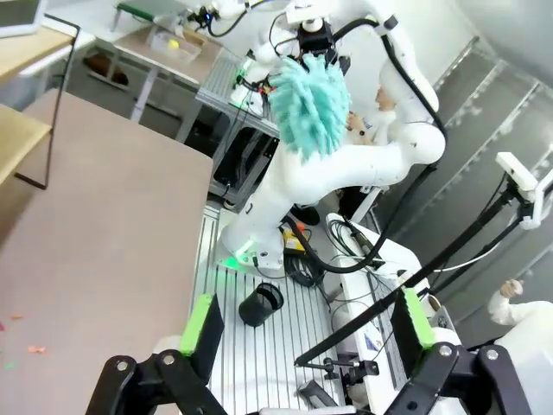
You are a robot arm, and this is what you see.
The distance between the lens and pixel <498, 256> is two hundred nine centimetres.
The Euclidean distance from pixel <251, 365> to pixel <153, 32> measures two hundred three centimetres.
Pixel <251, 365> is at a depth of sixty-three centimetres.
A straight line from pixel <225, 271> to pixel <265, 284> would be fourteen centimetres long.
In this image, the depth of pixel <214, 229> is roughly eighty-eight centimetres.
